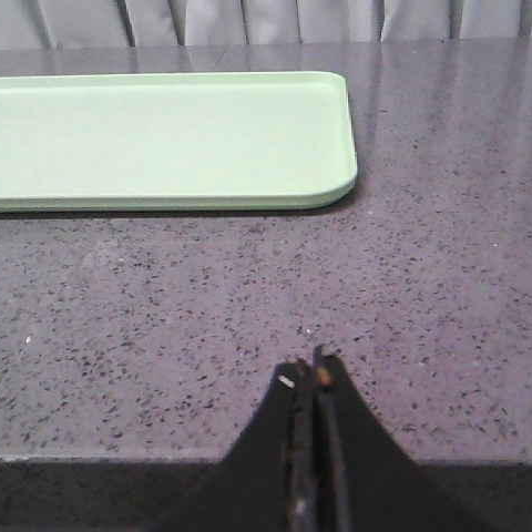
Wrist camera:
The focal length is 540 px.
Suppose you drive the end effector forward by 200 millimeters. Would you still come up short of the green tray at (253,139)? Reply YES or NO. YES
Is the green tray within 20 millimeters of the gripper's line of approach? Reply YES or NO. NO
